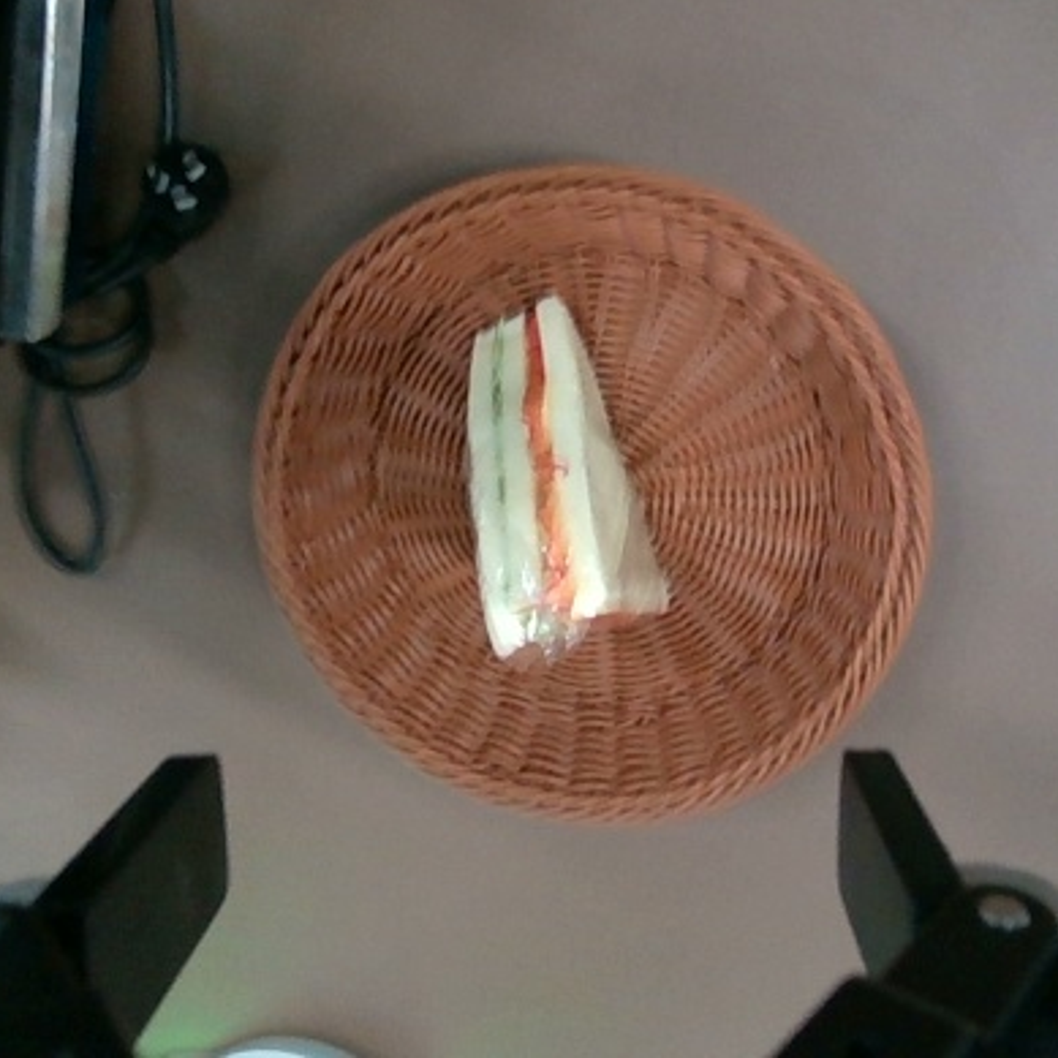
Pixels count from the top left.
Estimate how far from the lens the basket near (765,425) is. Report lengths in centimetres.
47.9
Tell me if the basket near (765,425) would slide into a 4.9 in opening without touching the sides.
No
